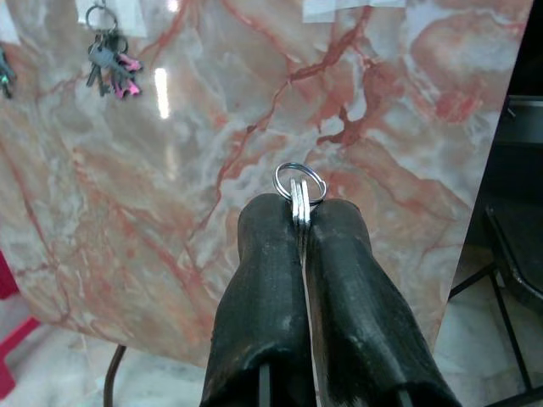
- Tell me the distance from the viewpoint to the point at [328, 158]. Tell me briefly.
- Looks like 16.2 in.
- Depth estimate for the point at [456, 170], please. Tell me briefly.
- About 14.8 in from the camera.
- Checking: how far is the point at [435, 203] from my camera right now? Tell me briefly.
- About 15.7 in.
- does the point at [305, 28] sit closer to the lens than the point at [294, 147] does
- yep
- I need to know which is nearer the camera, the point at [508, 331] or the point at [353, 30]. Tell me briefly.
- the point at [353, 30]
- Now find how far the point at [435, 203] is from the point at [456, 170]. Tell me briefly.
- 1.8 in or so.
